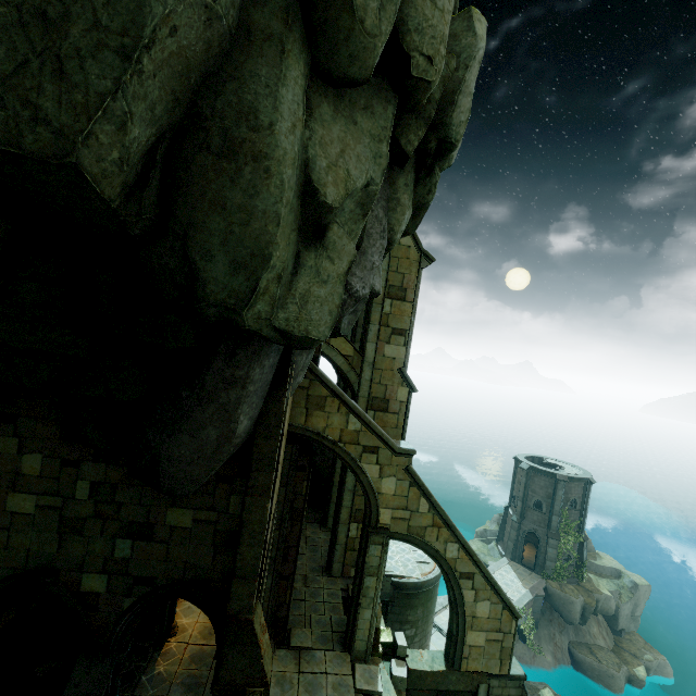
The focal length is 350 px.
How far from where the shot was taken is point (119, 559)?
7625 millimetres

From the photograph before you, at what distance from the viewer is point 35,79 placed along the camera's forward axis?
365 cm

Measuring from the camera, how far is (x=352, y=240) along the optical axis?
7.46 m

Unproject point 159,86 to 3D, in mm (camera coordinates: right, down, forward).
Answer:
(-2245, -3112, 4141)

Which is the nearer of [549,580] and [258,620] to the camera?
[258,620]

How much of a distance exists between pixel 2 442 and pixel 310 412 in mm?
7564

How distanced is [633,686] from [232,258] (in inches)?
1763

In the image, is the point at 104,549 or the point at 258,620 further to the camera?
the point at 258,620

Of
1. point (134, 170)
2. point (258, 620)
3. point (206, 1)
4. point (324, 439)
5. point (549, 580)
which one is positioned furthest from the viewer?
point (549, 580)

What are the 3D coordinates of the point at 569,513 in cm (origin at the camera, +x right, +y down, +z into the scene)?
(2132, 1598, 3353)

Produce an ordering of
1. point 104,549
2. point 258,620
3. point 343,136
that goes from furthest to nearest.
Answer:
point 258,620 → point 104,549 → point 343,136

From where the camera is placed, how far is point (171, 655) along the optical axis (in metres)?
11.4

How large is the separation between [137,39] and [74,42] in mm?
657

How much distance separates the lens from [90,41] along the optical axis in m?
3.65

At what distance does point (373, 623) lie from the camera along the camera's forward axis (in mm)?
12445

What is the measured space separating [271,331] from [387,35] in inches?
209

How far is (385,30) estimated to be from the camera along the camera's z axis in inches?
224

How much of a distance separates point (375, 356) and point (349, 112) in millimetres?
11071

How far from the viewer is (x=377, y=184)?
275 inches

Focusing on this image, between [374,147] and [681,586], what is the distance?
85374mm

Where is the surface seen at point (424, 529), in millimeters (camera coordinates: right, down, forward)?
(2756, 6508, 12508)

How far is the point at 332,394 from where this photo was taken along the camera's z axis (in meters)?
11.9

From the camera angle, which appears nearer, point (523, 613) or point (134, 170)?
point (134, 170)
